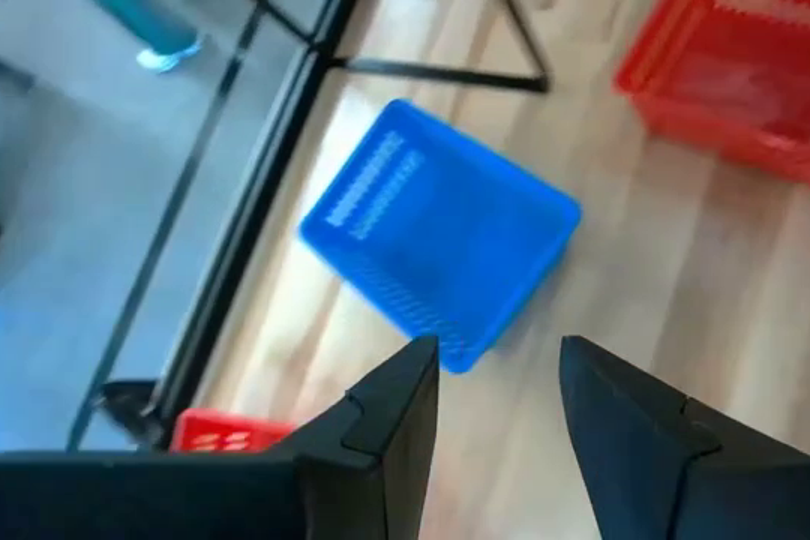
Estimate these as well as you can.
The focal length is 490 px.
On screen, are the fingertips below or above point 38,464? In the picture, the fingertips are above point 38,464.
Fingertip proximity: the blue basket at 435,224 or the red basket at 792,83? The blue basket sits closer.
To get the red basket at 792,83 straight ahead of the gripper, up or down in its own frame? In the gripper frame, pointing straight at the red basket at 792,83 requires the gripper to move up.
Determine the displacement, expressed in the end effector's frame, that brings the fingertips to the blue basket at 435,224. It's 3.1 cm left, 3.1 cm down and 24.6 cm forward in the gripper's frame.
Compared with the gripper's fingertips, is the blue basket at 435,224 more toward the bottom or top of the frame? The blue basket at 435,224 is closer to the top edge than the gripper's fingertips.
